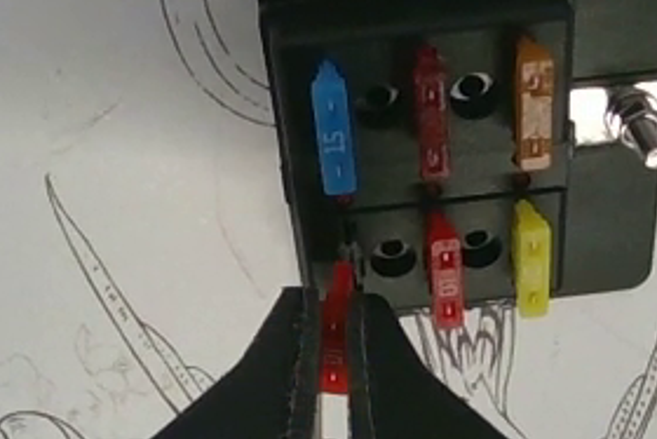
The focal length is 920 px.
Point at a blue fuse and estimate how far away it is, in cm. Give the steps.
Position in the image: (329, 90)
Endpoints: (328, 61), (338, 195)
Apparent size = √((338 − 328)² + (195 − 61)²) = 134 px
Physical size ≈ 2.1 cm
Depth = focal length × physical size ÷ apparent size = 920 × 2.1 ÷ 134 = 14.4 cm
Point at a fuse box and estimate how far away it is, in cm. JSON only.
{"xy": [470, 36], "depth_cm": 13.9}
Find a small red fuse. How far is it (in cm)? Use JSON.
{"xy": [334, 311], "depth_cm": 13.3}
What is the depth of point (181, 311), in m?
0.192
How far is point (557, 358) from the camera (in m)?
0.206
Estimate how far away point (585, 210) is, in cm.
17.7
